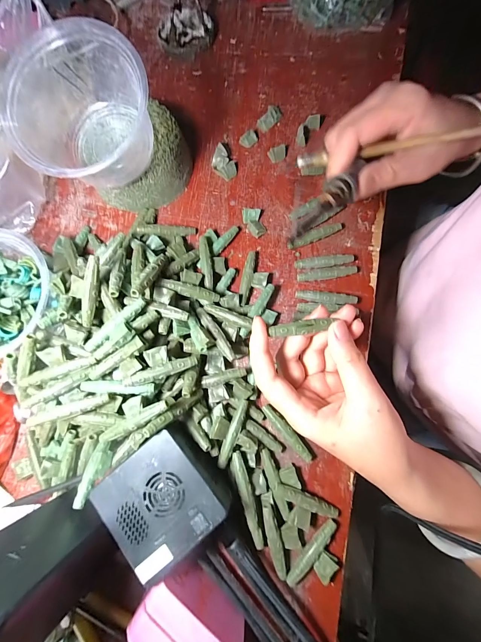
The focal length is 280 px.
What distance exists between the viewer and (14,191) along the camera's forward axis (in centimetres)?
27.1

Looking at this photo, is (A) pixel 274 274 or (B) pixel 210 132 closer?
(A) pixel 274 274

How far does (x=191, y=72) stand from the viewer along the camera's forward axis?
33.6 centimetres

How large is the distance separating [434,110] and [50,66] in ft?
0.97

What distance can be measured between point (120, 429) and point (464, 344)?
25.6cm

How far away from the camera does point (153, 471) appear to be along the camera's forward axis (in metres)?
0.20

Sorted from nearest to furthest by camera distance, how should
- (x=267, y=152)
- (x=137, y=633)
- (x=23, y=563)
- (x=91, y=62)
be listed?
(x=23, y=563) → (x=137, y=633) → (x=91, y=62) → (x=267, y=152)

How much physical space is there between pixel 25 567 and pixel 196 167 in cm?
34.9

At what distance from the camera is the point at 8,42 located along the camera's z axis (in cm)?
24.2

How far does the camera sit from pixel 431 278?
0.25 meters

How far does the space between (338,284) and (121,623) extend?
333 millimetres

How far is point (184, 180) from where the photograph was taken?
29.6 cm

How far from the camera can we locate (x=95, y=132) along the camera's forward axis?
263mm

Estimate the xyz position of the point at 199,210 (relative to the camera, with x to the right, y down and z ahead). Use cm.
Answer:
(-4.4, -11.9, 29.7)

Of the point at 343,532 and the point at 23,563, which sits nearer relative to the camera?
the point at 23,563

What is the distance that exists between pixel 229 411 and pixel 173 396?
0.05 metres

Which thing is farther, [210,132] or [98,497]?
[210,132]

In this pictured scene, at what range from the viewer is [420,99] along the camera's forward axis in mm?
195

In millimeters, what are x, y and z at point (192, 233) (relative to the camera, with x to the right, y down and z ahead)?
(-50, -91, 286)

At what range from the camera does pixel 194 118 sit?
1.066ft

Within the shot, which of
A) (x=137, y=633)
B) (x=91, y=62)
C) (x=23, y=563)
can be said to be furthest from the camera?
(x=91, y=62)

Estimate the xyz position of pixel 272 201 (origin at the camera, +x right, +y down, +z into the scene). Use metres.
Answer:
(0.034, -0.129, 0.295)

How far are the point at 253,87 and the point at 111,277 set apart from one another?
0.29 m
